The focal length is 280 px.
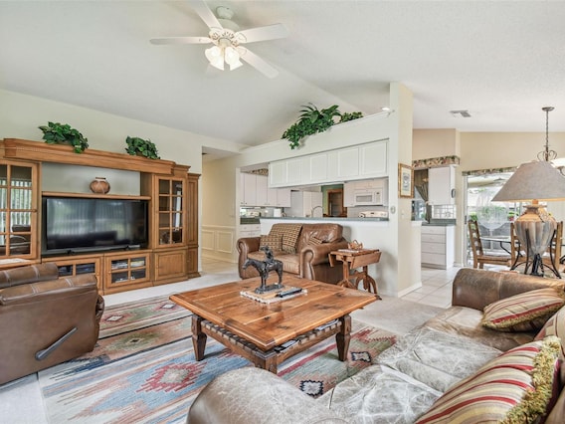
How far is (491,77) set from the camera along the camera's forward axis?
318 cm

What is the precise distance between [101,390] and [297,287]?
4.79 feet

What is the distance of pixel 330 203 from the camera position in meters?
10.0

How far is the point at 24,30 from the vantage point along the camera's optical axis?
3.02 meters

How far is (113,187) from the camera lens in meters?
4.53

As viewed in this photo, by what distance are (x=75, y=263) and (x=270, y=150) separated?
12.1 feet

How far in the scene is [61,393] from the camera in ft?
5.71

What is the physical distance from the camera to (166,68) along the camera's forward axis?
12.8 ft

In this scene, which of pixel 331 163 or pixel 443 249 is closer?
pixel 331 163

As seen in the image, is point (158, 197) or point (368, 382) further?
point (158, 197)

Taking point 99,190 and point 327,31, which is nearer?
point 327,31

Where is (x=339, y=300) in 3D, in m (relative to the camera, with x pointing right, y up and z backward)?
(0.41, -0.63, -2.01)

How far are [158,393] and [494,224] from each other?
7000 mm

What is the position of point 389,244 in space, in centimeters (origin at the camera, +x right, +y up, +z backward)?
(149, -45, -387)

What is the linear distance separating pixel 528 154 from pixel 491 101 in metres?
2.38

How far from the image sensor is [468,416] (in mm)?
573

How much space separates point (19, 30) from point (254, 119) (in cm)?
337

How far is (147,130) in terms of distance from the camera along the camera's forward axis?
4.97 m

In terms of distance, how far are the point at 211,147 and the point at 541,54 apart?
5.11m

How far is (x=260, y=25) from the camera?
317 centimetres

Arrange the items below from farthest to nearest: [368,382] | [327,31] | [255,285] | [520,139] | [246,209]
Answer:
[246,209]
[520,139]
[327,31]
[255,285]
[368,382]

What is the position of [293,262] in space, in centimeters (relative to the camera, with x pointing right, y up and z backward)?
(16, -70, -386)

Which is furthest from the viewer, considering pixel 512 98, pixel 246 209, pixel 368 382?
pixel 246 209
